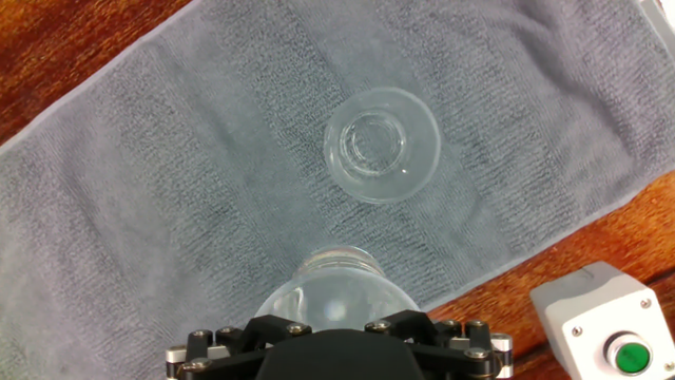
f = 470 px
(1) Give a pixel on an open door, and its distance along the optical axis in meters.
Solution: I can't answer that: there isn't an open door in the photo.
